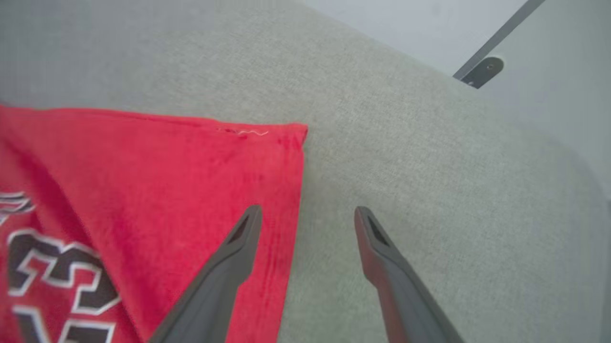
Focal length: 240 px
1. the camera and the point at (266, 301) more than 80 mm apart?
Yes.
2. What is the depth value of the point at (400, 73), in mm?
262
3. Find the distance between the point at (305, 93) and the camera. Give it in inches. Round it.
9
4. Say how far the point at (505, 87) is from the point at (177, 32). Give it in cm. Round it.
60
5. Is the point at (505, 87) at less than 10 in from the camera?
No.
